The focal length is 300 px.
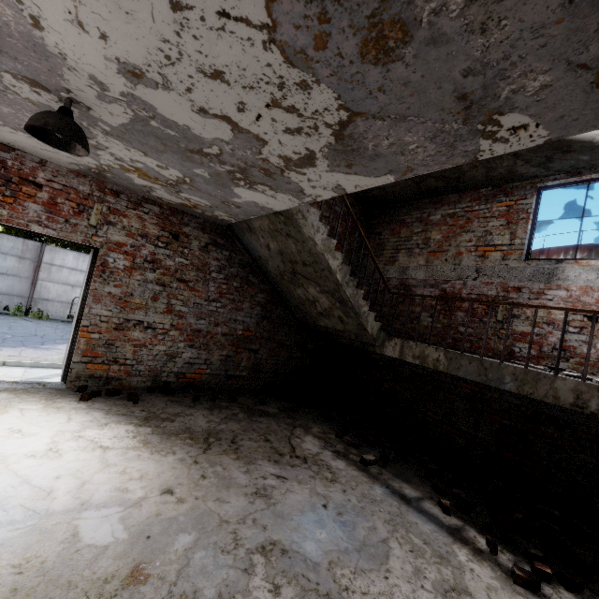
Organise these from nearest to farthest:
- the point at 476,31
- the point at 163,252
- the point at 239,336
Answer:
the point at 476,31, the point at 163,252, the point at 239,336

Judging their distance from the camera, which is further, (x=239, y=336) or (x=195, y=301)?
(x=239, y=336)

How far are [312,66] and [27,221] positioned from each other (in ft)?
14.9

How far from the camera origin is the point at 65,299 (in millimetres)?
16047

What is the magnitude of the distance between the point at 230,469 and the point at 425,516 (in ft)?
7.21

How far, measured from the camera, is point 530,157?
190 inches

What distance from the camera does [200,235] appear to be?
18.2ft

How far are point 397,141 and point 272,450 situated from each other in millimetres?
3807

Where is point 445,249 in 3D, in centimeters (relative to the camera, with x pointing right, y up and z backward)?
(312, 107, -641)

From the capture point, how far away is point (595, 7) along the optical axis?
1.10 m

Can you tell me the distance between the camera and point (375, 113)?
74.4 inches

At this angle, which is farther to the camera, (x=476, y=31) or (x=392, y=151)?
(x=392, y=151)

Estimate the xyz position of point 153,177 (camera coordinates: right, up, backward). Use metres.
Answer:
(-1.93, 1.61, -3.94)

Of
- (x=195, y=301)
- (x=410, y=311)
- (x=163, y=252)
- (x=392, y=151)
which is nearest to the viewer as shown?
(x=392, y=151)

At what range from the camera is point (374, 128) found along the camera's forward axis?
2.03 metres

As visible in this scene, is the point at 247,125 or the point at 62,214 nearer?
the point at 247,125

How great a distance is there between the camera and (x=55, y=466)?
2779mm

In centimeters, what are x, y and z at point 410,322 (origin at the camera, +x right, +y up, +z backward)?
(249, -51, -671)

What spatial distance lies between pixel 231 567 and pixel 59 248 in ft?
60.9

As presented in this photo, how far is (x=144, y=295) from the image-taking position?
508 cm

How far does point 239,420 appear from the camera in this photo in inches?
187

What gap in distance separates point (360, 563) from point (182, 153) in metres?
4.04

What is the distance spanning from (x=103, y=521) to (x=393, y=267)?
6811 millimetres
